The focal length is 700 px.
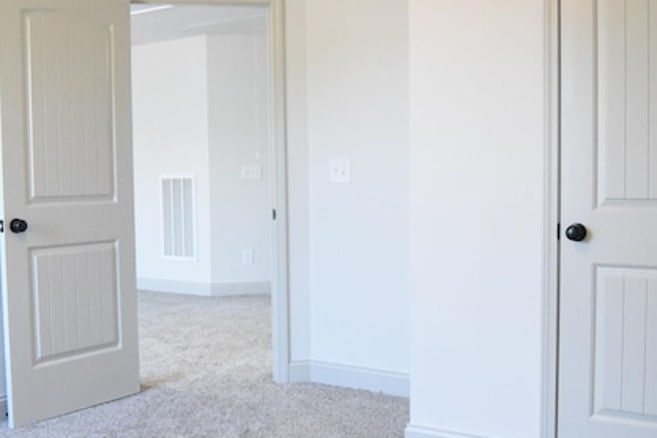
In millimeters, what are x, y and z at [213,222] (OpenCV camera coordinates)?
(-1085, 38, 6617)

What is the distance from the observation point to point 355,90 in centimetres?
364

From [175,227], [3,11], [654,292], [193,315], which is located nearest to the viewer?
[654,292]

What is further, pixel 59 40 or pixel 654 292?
pixel 59 40

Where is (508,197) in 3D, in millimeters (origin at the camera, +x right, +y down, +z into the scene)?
(651, -77, 2570)

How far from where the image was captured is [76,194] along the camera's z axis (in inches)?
130

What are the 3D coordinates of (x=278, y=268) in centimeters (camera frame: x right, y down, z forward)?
(-27, 27, 378)

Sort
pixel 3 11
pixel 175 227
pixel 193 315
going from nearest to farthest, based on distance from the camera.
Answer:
pixel 3 11
pixel 193 315
pixel 175 227

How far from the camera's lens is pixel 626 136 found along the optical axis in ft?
7.85

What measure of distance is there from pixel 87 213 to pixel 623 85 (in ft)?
7.84

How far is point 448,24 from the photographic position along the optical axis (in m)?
2.65

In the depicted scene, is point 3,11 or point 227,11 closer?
point 3,11

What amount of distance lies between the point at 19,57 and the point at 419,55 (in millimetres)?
1761

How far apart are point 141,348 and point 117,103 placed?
1.81 m

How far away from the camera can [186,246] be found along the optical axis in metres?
6.82

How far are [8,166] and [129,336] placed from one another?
1064 millimetres

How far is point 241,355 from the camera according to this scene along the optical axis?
440cm

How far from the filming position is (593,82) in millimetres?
2426

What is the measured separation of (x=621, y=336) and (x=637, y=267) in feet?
0.80

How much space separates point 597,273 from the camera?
8.05ft

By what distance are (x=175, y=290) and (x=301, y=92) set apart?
12.1 feet

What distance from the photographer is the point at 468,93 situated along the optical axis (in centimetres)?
262

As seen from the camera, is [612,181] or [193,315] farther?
[193,315]
